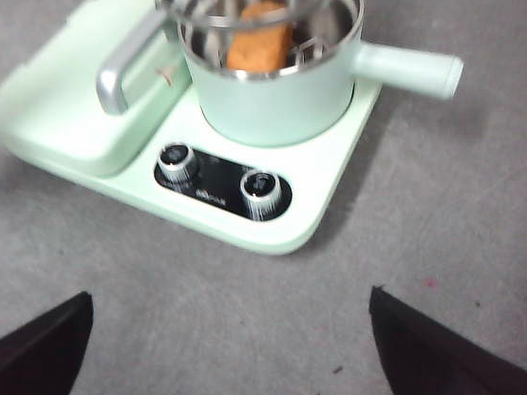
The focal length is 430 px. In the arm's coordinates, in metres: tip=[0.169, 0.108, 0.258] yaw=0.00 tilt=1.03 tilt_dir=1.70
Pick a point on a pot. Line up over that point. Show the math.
Pot: pixel (275, 89)
Spot straight below the gripper: below the picture
Gap right in the picture ≈ 0.012 m
Gap up in the picture ≈ 0.222 m
Picture right, in the arm's axes = (cos(yaw), sin(yaw)) = (cos(0.00), sin(0.00)) = (1.000, 0.000)
Picture up, in the arm's axes = (-sin(yaw), cos(yaw)) = (0.000, 1.000)
Move = gap right · picture right + gap up · picture up = 0.012 · (1.000, 0.000) + 0.222 · (0.000, 1.000) = (0.012, 0.222) m
New position = tip + move = (0.169, 0.108) + (0.012, 0.222) = (0.181, 0.330) m
Distance to move = √(0.012² + 0.222²) = 0.222 m
Already lined up (within 0.02 m)? 0.222 ≥ 0.02, so no
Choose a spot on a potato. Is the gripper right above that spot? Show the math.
Potato: pixel (260, 37)
Spot straight below the gripper: below the picture
Gap right in the picture ≈ 0.003 m
Gap up in the picture ≈ 0.277 m
Picture right, in the arm's axes = (cos(yaw), sin(yaw)) = (cos(0.00), sin(0.00)) = (1.000, 0.000)
Picture up, in the arm's axes = (-sin(yaw), cos(yaw)) = (0.000, 1.000)
Move = gap right · picture right + gap up · picture up = 0.003 · (1.000, 0.000) + 0.277 · (0.000, 1.000) = (0.003, 0.277) m
New position = tip + move = (0.169, 0.108) + (0.003, 0.277) = (0.172, 0.385) m
Distance to move = √(0.003² + 0.277²) = 0.277 m
Lined up (within 0.02 m)? 0.277 ≥ 0.02, so no
